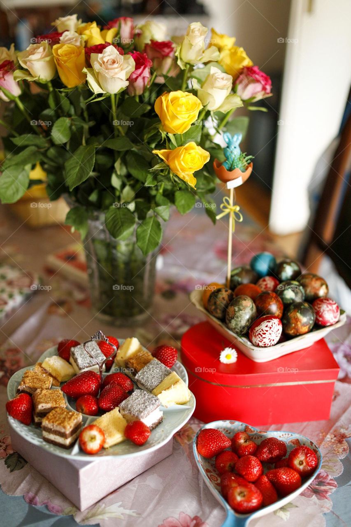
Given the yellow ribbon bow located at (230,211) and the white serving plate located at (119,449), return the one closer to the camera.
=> the white serving plate
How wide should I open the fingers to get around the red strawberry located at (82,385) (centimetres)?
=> ~3.0cm
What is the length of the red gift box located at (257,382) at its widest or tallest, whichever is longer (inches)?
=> ~8.2in
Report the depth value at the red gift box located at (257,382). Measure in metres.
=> ~0.970m
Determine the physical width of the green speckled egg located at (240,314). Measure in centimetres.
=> ~4.2cm
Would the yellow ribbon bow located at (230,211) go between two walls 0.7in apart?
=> no
